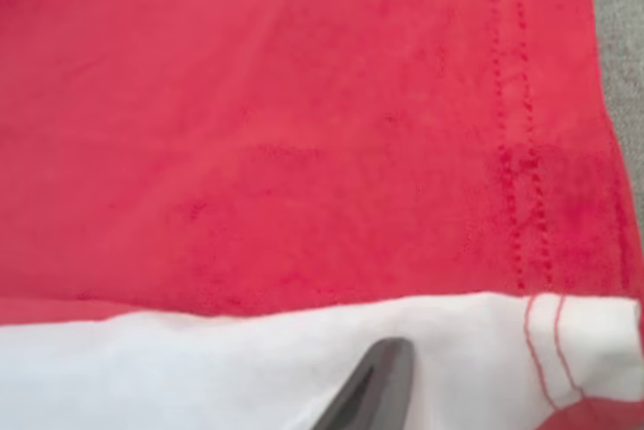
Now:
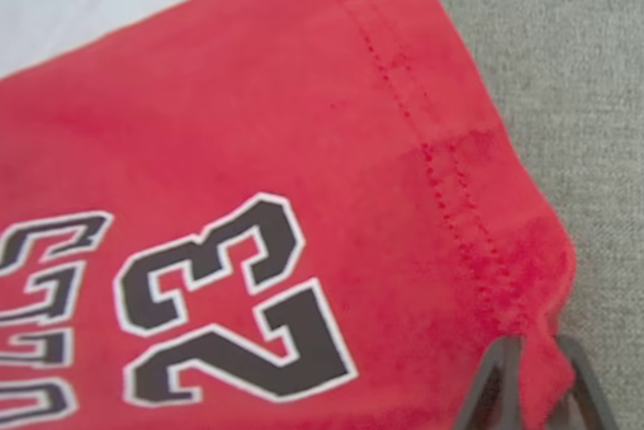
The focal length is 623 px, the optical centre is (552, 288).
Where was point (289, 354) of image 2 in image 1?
out of view
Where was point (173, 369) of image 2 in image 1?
out of view
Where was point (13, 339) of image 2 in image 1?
out of view
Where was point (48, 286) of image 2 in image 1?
out of view
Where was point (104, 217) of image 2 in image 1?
out of view
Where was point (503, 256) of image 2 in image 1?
moved
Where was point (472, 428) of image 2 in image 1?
on the gripper
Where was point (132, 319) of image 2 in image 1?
out of view
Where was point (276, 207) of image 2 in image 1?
out of view
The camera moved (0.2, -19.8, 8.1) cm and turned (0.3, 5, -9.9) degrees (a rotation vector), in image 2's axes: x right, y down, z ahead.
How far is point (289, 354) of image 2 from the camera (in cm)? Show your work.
Same point in image 1: out of view, so can't triangulate
Estimated depth ~ 9.1 cm
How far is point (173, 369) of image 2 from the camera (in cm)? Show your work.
Same point in image 1: out of view, so can't triangulate
Estimated depth ~ 8.9 cm
